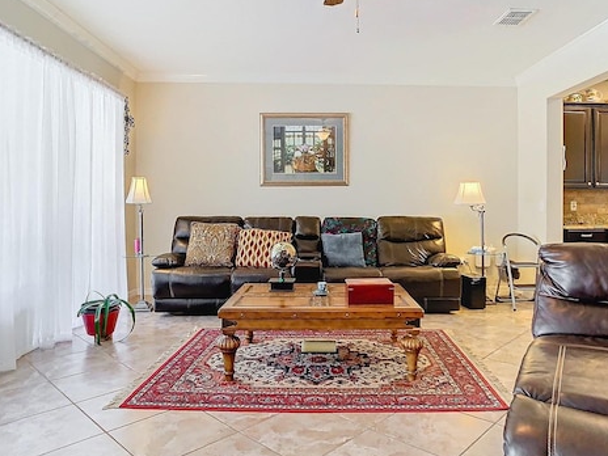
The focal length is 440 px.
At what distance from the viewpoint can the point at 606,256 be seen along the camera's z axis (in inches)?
84.1

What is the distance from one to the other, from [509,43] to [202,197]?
3.74m

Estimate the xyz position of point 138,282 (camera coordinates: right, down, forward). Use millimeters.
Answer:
(-1938, 626, 5257)

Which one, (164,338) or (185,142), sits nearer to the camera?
(164,338)

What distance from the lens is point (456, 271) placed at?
172 inches

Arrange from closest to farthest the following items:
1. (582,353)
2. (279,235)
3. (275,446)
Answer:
1. (582,353)
2. (275,446)
3. (279,235)

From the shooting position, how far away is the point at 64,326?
11.9 ft

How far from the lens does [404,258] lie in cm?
479

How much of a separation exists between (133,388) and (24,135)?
1.91 metres

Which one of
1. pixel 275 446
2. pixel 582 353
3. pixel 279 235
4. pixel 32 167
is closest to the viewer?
pixel 582 353

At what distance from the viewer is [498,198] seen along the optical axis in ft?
17.7

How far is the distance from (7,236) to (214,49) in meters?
2.50

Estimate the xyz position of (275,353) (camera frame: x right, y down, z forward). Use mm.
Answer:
(-201, 918, 3295)

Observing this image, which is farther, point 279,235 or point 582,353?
point 279,235

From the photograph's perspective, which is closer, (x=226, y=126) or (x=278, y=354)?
(x=278, y=354)

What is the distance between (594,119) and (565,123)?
0.36 metres

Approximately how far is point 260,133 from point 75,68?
2.13 m

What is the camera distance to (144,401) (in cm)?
258

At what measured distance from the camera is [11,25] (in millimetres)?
3012

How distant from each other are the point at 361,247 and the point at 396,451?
2870mm

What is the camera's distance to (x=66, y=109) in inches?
142

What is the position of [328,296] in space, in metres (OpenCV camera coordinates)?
(0.17, 0.47, 3.03)

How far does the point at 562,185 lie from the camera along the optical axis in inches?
191
